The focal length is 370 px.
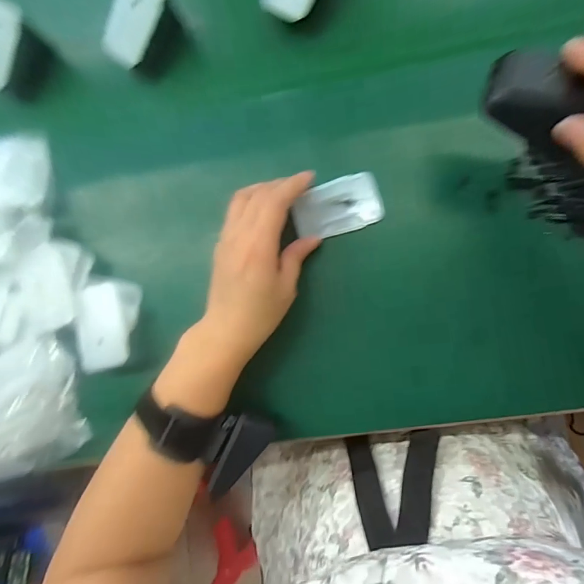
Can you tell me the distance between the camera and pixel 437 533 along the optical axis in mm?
265

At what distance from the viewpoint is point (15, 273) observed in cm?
32.7

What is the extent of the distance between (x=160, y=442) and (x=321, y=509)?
0.167 metres

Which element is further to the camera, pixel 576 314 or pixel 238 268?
pixel 576 314

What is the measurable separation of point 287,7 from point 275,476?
18.05 inches

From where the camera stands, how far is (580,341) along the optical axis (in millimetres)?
334

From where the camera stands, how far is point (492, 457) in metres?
0.317

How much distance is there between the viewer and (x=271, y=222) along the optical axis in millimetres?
263

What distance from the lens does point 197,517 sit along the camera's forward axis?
996mm

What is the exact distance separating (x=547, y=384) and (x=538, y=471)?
0.089 meters

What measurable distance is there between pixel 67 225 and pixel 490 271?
416mm

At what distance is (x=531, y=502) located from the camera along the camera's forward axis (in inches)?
11.20

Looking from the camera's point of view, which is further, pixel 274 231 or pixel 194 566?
pixel 194 566

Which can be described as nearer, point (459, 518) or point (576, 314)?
point (459, 518)

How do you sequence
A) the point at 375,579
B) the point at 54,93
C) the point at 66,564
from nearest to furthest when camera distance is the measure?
the point at 375,579 → the point at 66,564 → the point at 54,93

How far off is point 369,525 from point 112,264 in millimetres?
303

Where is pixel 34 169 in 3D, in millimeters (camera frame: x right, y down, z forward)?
(-218, -103, 337)

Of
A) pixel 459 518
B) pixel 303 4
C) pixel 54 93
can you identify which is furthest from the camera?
pixel 54 93

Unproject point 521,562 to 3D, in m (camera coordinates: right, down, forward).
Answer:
(0.120, 0.141, 0.180)

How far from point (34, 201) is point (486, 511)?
444mm

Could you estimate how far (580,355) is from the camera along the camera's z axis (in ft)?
1.095

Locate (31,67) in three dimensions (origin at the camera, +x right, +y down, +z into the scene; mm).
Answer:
(-243, -210, 374)

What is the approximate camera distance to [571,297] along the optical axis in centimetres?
33.8
